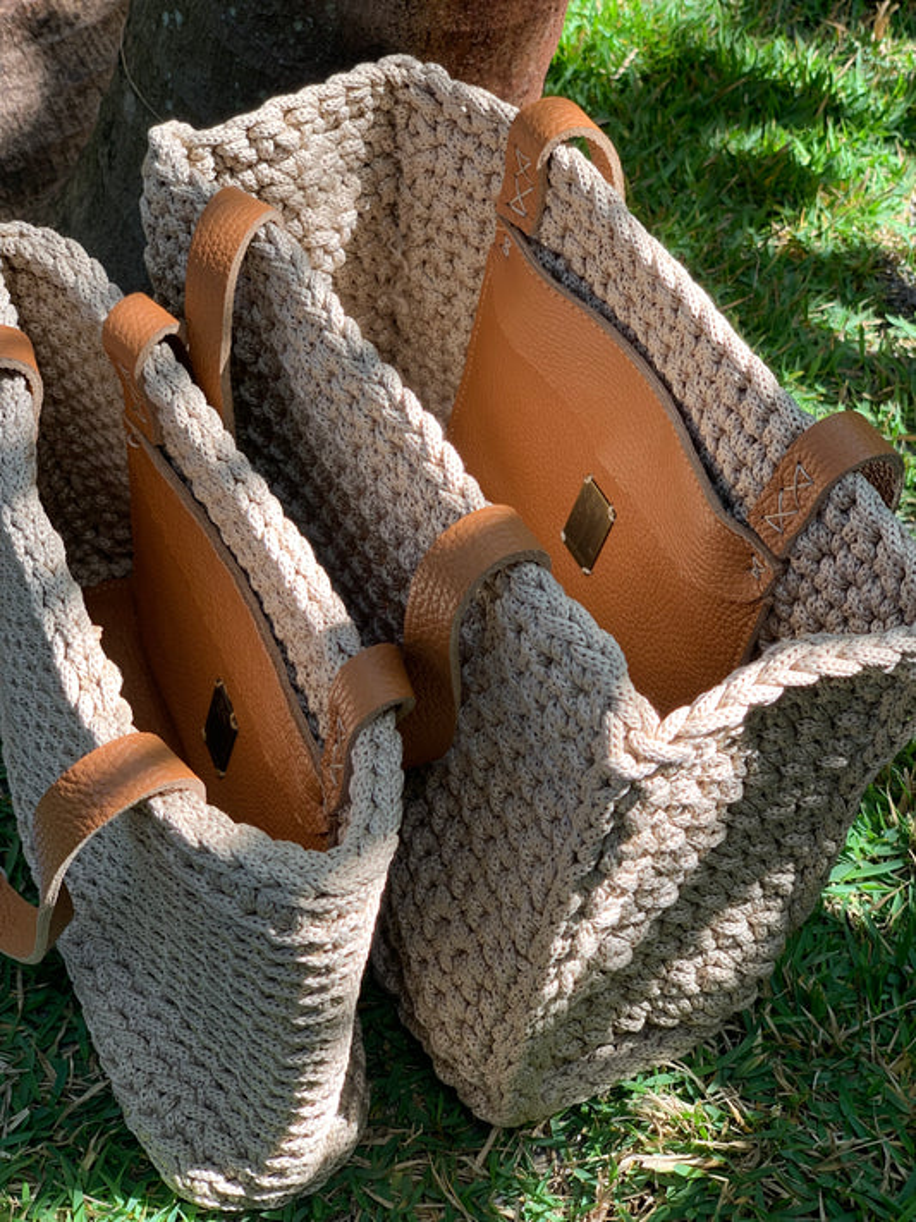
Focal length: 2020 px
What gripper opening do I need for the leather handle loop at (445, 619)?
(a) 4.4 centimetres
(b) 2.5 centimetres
b
